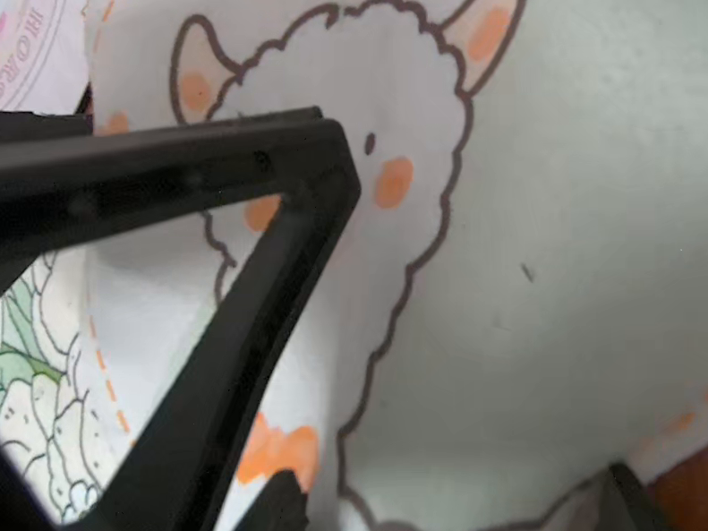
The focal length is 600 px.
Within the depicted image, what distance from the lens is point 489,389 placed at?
10.3cm

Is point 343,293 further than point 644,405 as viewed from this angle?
Yes

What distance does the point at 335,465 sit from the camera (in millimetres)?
125

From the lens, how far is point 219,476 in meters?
0.089

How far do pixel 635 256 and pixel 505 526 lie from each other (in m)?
0.047

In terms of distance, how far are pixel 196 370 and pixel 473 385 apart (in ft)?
0.144

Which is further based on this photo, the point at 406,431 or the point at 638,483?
the point at 406,431

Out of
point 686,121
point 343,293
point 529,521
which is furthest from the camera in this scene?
point 343,293

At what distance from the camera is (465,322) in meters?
0.105

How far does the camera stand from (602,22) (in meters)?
0.087

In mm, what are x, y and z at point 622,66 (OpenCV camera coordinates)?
(42, -29, 85)

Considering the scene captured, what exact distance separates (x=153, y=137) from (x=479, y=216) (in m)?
0.052

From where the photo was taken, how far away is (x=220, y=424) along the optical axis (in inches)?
3.59

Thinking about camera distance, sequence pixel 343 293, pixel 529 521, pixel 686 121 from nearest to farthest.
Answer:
pixel 686 121 → pixel 529 521 → pixel 343 293

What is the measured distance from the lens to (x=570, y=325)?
0.307ft

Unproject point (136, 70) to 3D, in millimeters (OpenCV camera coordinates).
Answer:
(-55, -48, 163)

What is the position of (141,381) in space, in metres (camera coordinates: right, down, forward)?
(-0.048, 0.024, 0.159)

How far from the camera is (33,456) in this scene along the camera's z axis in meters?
0.191

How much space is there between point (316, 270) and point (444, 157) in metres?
0.029

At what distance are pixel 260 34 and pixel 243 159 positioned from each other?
5.2 cm

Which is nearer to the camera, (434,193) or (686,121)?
(686,121)

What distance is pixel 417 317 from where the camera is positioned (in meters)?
0.111
